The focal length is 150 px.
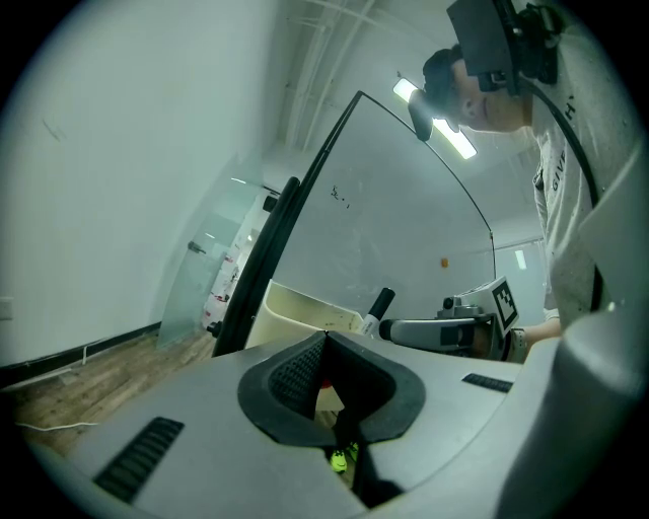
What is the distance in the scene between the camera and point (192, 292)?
57.62 inches

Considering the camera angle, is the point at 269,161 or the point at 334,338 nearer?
the point at 334,338

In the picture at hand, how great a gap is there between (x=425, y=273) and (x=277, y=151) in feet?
10.747

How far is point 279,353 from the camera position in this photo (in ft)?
0.238

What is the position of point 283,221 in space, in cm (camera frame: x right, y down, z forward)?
(-6.4, -5.8, 23.1)

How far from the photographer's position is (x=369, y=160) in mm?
337

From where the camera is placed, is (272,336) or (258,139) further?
(258,139)

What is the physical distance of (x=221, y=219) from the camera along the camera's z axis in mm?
1738

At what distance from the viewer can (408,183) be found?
38.5 cm

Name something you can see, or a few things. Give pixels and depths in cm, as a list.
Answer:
- marker (381, 301): 16.9 cm
- tray (290, 303): 16.8 cm

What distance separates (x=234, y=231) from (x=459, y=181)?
8.551ft

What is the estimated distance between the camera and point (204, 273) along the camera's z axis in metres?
1.650

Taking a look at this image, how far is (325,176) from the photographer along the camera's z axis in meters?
0.277

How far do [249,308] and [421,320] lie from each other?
0.692ft

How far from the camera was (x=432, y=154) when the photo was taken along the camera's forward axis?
20.68 inches

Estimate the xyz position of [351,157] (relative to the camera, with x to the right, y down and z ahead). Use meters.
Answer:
(0.061, -0.235, 0.314)

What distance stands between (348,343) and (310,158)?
3.427m

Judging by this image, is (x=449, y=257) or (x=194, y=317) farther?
(x=194, y=317)
